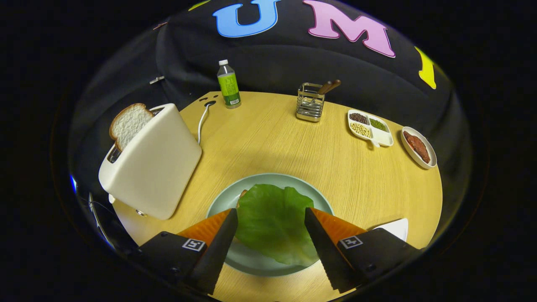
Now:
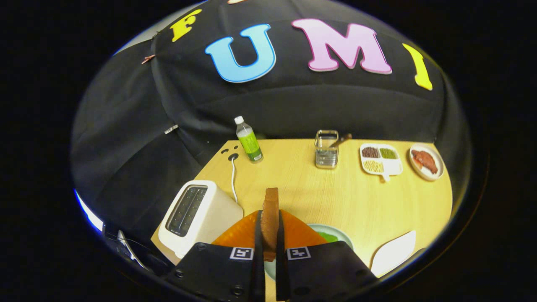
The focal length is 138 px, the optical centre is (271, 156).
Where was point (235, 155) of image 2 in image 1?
[213, 102]
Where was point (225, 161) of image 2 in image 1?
[200, 106]
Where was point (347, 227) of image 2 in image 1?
[326, 189]
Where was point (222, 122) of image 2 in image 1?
[209, 74]
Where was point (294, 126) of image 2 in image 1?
[281, 82]
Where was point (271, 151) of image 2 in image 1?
[250, 100]
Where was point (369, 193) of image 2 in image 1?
[354, 155]
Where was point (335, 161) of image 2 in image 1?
[318, 115]
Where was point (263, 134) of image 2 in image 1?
[247, 87]
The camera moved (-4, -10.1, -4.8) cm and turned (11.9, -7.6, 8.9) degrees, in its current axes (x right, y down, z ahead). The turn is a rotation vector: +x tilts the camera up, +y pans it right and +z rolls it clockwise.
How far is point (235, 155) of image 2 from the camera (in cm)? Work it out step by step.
In image 1: (213, 102)
Lens distortion: too large to triangulate
Estimated depth ≈ 65.2 cm
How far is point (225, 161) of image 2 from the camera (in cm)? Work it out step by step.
In image 1: (200, 106)
Lens distortion: too large to triangulate
Estimated depth ≈ 63.4 cm
